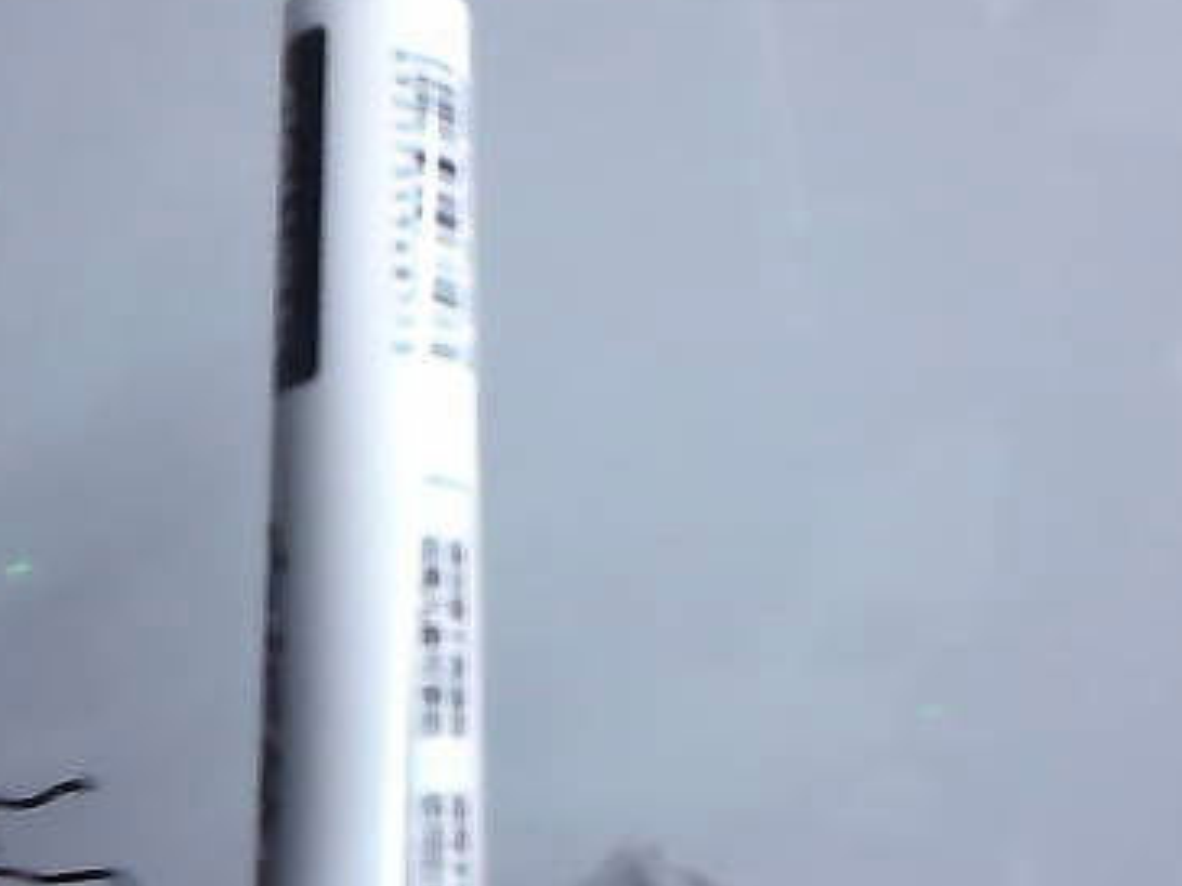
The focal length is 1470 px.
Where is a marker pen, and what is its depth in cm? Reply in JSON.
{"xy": [375, 829], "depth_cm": 9.1}
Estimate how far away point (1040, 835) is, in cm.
28.2
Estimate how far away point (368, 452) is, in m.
0.100
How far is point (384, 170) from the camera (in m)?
0.110
